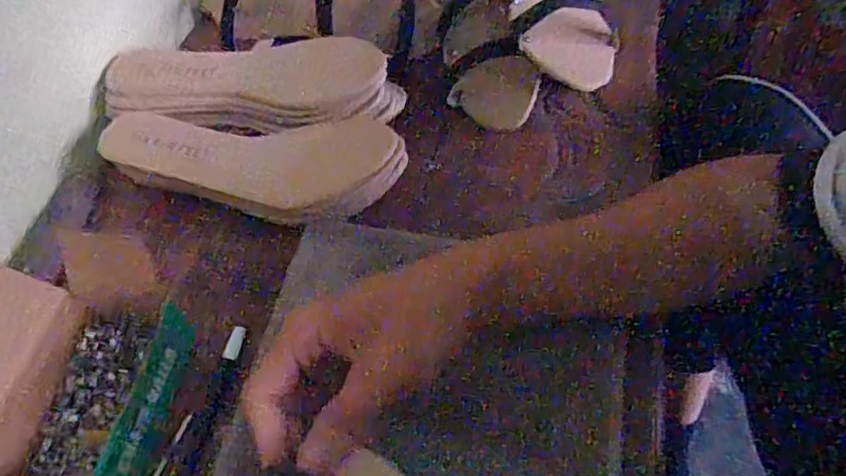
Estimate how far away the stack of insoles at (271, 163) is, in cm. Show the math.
Edges: (99, 154), (409, 160)
Real span ≈ 23.2 cm
Apparent span = √((409 − 99)² + (160 − 154)²) = 310 px
Focal length ≈ 610 px
Depth = focal length × real span ÷ apparent span = 610 × 23.2 ÷ 310 = 45.7 cm
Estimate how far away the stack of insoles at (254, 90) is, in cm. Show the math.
Edges: (105, 111), (405, 94)
Real span ≈ 24.0 cm
Apparent span = √((405 − 105)² + (111 − 94)²) = 300 px
Depth = focal length × real span ÷ apparent span = 610 × 24.0 ÷ 300 = 48.8 cm
